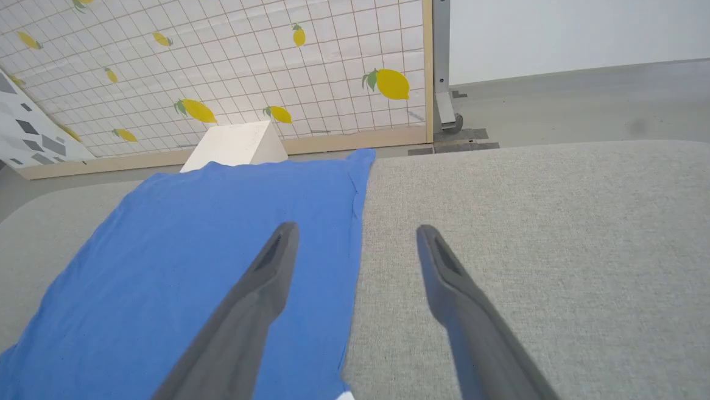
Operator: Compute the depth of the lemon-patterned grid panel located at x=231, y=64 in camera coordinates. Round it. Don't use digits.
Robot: seventy-eight centimetres
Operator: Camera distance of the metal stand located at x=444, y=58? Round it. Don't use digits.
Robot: eighty-seven centimetres
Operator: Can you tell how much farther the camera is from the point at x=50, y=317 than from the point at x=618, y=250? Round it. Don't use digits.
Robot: six centimetres
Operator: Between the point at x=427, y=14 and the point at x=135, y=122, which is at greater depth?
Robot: the point at x=135, y=122
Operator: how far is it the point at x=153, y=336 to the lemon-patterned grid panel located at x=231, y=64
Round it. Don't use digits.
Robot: seventy-two centimetres
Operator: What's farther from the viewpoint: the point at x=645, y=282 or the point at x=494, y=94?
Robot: the point at x=494, y=94
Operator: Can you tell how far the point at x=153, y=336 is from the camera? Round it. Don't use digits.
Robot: twenty-six centimetres
